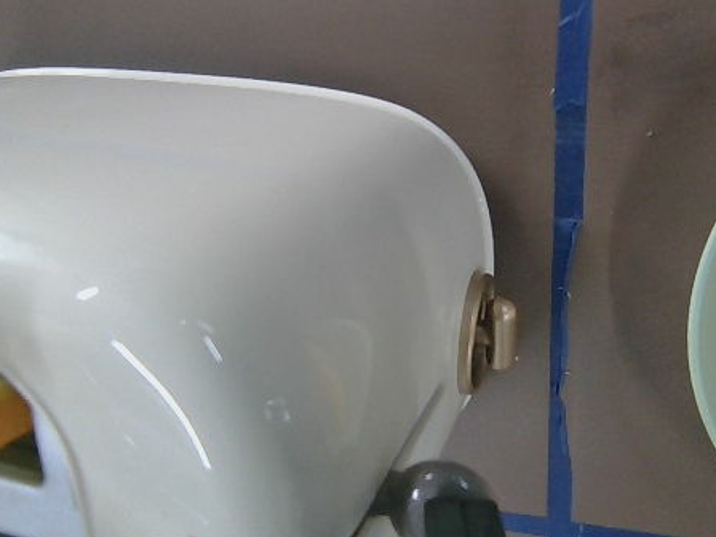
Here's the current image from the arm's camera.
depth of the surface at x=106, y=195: 156 mm.
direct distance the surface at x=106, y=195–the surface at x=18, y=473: 62 mm.
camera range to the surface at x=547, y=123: 245 mm.
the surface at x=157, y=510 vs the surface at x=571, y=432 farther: The surface at x=571, y=432.
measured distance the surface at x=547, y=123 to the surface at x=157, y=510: 174 mm.
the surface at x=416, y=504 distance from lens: 161 mm.
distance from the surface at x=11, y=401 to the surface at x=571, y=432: 206 mm.
